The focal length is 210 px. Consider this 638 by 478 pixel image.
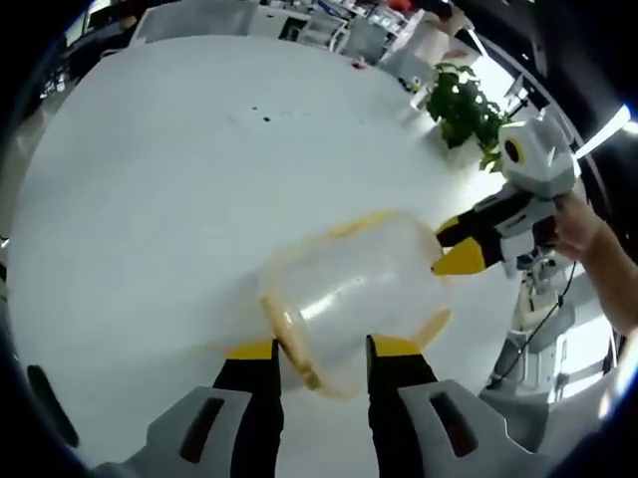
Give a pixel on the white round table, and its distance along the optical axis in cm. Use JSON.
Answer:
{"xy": [150, 199], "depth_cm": 15.8}

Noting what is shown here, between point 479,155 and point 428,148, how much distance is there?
0.556 feet

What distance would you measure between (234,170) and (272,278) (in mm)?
129

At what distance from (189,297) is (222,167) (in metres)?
0.144

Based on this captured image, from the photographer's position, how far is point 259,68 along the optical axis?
34.3cm

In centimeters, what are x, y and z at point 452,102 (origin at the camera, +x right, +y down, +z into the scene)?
(35.2, -38.1, 41.0)

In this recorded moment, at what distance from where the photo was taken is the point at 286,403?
5.61 inches

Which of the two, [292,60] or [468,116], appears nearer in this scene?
[468,116]

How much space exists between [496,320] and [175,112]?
2.387 ft

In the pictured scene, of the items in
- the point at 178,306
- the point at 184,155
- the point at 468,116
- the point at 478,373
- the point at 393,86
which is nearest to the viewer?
the point at 178,306

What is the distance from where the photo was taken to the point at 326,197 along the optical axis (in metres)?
0.254

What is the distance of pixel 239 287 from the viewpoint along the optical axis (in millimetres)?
171

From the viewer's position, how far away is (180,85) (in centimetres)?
23.3

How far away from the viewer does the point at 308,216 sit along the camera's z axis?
232 millimetres

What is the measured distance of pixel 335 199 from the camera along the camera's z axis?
0.259 meters

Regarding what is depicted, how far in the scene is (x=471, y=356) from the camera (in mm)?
259

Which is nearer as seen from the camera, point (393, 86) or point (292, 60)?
point (292, 60)

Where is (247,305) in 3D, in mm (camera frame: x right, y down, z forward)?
(-65, 56, 168)
